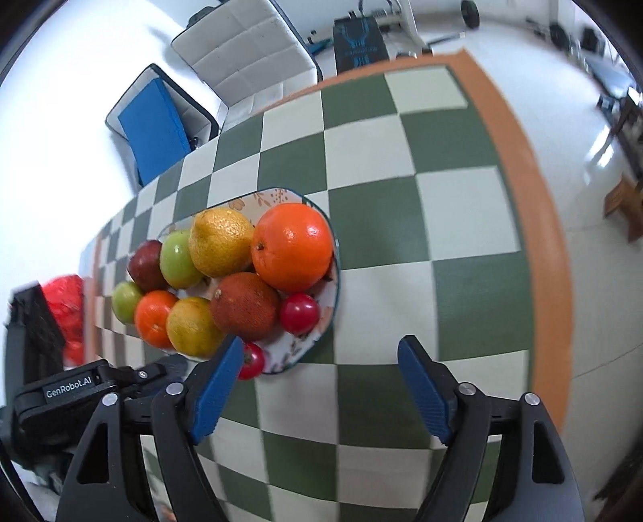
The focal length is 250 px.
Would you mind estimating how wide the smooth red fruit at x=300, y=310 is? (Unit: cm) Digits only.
2.8

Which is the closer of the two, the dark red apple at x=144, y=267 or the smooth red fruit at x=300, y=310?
smooth red fruit

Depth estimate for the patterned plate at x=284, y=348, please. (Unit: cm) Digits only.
18.6

